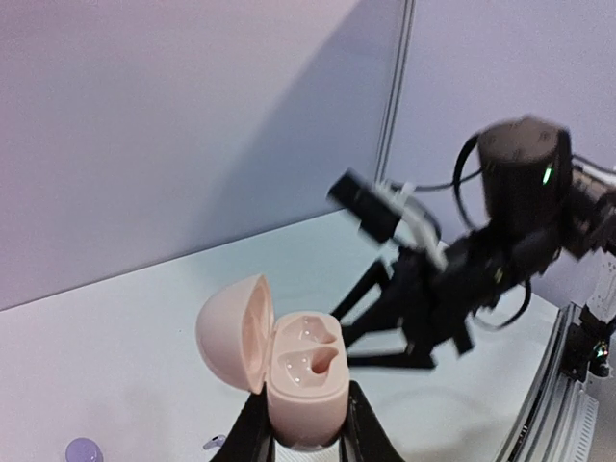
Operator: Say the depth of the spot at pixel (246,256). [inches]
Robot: The depth is 28.6 in.
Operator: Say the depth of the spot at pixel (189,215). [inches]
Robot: The depth is 26.4 in.
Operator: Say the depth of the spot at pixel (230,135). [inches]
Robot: The depth is 25.8 in.
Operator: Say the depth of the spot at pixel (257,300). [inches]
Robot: The depth is 3.3 in.
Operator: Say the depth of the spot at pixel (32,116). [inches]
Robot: The depth is 14.7 in.
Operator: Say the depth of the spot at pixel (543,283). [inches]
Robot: The depth is 29.5 in.
